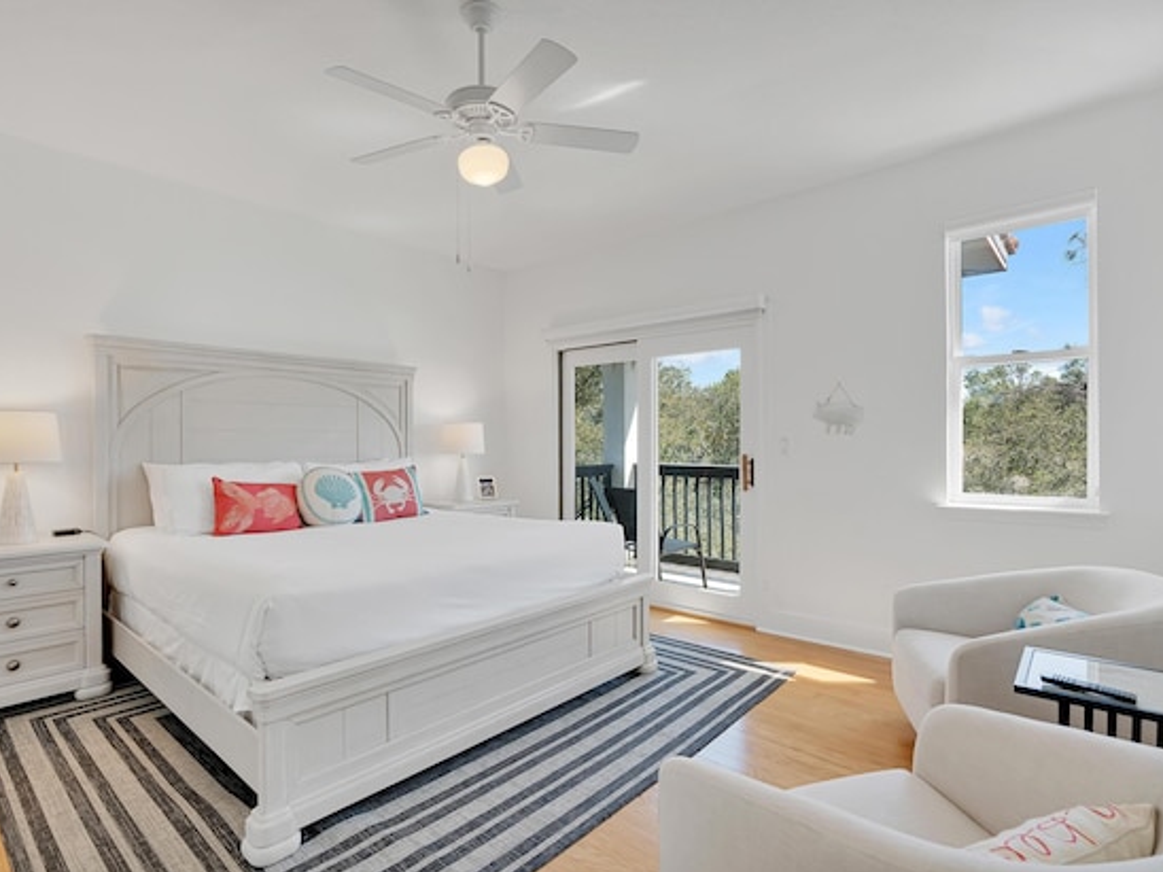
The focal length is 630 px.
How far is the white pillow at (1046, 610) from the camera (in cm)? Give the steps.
Opposite edges: (1014, 626), (1087, 614)
True size ≈ 26.6 cm
Apparent size = √((1087 − 1014)² + (626 − 614)²) = 74 px
Depth = focal length × true size ÷ apparent size = 630 × 26.6 ÷ 74 = 226.5 cm
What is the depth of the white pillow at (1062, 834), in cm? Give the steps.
Opposite edges: (967, 846), (1156, 841)
True size ≈ 27.2 cm
Apparent size = √((1156 − 967)² + (846 − 841)²) = 189 px
Depth = focal length × true size ÷ apparent size = 630 × 27.2 ÷ 189 = 90.7 cm
